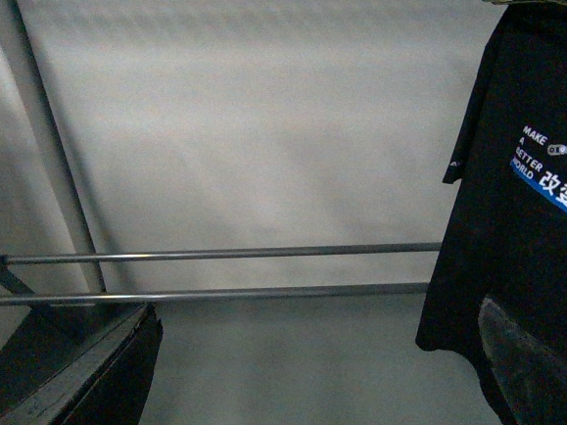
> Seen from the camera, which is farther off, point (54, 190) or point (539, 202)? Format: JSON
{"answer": "point (54, 190)"}
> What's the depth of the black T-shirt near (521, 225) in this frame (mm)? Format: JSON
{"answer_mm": 668}
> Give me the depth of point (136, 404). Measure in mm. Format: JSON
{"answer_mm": 85}
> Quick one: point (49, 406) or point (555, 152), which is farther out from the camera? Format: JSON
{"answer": "point (555, 152)"}
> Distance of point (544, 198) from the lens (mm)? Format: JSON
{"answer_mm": 610}
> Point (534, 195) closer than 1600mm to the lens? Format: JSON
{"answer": true}
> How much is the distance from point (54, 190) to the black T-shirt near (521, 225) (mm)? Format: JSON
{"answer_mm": 1264}
